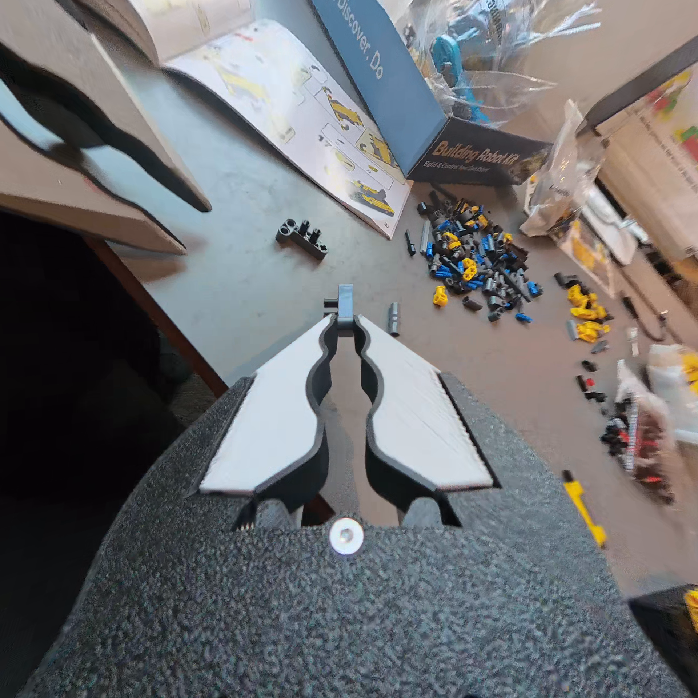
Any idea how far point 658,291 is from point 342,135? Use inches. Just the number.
25.2

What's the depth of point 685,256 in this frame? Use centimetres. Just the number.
41.2

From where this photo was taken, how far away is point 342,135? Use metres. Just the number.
0.247

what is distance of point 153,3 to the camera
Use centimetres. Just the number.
17.1

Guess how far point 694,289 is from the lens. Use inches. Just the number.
93.2

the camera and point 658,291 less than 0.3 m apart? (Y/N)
N

